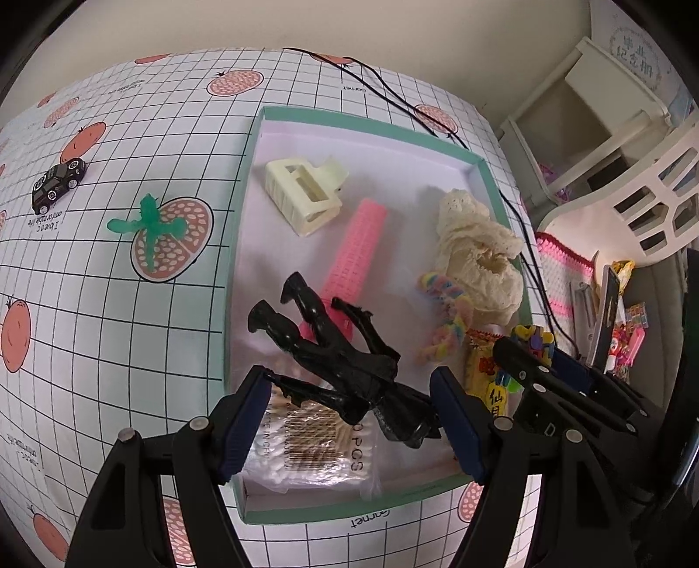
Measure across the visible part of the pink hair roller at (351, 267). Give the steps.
True size ≈ 2.2 cm
Opposite edges: (334, 262), (368, 272)
Size in the image = sqrt((368 - 334)^2 + (272 - 262)^2) = 35 px
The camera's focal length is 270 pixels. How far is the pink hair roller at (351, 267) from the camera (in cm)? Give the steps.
Depth = focal length * true size / size in the image = 270 * 2.2 / 35 = 17.0 cm
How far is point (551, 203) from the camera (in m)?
0.32
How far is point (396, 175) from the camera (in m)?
0.23
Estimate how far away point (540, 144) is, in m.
0.41
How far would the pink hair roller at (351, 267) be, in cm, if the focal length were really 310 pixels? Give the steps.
Depth = focal length * true size / size in the image = 310 * 2.2 / 35 = 19.5 cm
